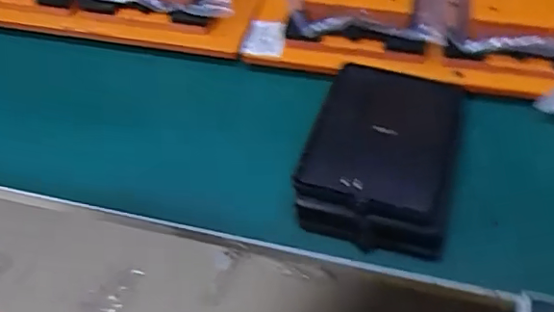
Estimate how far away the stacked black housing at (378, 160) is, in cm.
48.5
